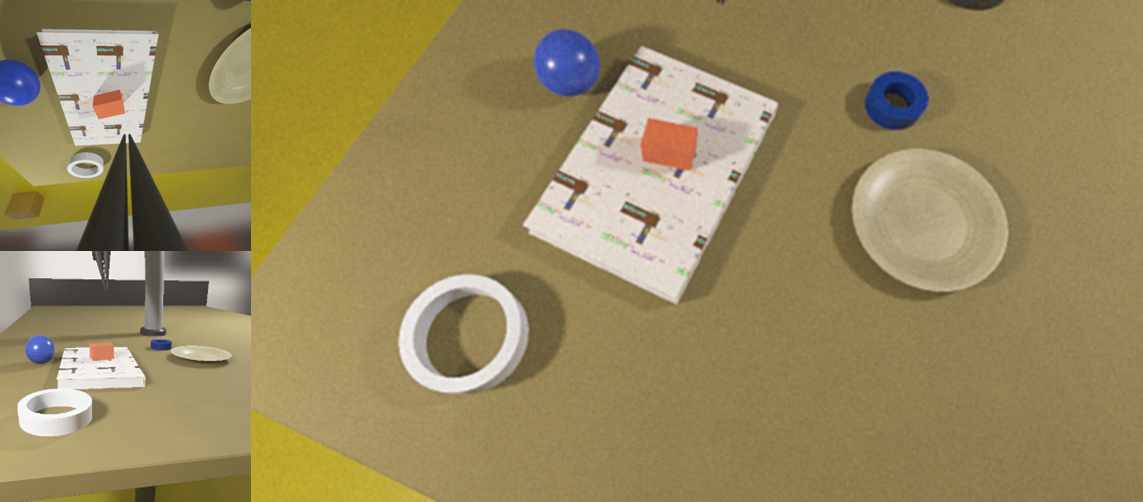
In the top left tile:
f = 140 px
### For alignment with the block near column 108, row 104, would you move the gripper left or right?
left

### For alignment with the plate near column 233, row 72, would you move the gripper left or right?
right

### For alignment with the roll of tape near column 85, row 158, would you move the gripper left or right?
left

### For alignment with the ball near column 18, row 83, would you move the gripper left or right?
left

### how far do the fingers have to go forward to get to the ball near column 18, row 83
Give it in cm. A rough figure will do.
9

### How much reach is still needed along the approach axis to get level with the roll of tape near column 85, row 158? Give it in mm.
192

